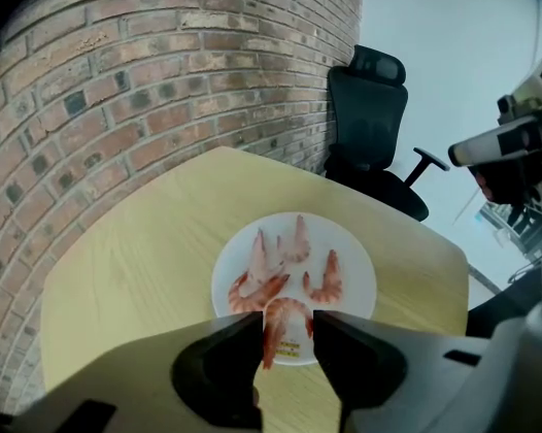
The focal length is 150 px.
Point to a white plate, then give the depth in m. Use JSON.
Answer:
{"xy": [358, 277], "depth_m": 0.125}

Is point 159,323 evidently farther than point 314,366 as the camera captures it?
Yes

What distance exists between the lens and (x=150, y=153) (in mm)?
322

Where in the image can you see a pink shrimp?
(273, 318)

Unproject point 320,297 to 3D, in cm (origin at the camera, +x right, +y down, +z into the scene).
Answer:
(4.4, 7.1, 12.1)

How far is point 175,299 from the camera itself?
5.29 inches

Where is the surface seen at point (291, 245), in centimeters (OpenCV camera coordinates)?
(2.1, 3.1, 16.1)

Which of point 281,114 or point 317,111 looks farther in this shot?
point 317,111

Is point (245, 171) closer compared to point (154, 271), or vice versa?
point (154, 271)

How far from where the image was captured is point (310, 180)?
0.26 metres

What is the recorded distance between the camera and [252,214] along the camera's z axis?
0.697 feet

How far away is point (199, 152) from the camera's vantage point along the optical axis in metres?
0.42

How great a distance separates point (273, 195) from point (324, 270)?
0.14 m

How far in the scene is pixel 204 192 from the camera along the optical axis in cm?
26.9

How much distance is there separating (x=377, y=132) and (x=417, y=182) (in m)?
0.50

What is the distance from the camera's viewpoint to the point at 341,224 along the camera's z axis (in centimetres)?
18.6

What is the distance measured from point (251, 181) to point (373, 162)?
939mm

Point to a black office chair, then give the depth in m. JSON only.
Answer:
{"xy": [373, 124], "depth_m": 0.724}

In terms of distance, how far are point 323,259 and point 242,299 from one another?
3.41 inches

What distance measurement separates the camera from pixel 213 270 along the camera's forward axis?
0.14 m
